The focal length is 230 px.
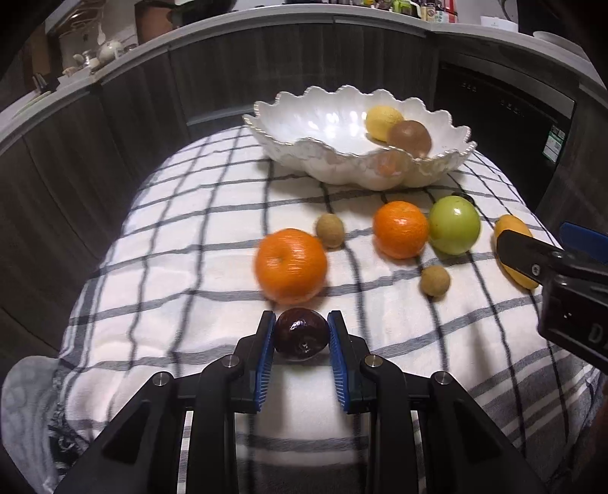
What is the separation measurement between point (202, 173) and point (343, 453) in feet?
1.093

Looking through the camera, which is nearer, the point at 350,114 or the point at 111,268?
the point at 111,268

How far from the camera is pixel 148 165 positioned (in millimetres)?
842

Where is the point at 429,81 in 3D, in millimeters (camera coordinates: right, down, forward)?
(505, -699, 621)

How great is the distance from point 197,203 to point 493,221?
0.338 m

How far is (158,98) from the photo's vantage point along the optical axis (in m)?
0.620

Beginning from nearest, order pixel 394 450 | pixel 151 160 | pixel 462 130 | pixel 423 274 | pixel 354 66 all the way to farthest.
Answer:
pixel 394 450, pixel 423 274, pixel 462 130, pixel 354 66, pixel 151 160

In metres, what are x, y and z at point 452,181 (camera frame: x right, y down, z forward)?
(0.197, -0.100, 0.248)

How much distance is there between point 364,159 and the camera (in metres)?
0.167

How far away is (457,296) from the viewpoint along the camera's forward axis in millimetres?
148

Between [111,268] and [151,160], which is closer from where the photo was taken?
[111,268]

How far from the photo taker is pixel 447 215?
153 mm

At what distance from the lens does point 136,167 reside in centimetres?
83.4

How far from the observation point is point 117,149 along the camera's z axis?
2.413 feet

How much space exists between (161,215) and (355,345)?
0.811 ft

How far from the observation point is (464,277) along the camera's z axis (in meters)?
0.158

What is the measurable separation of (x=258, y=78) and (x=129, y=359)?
0.883 metres
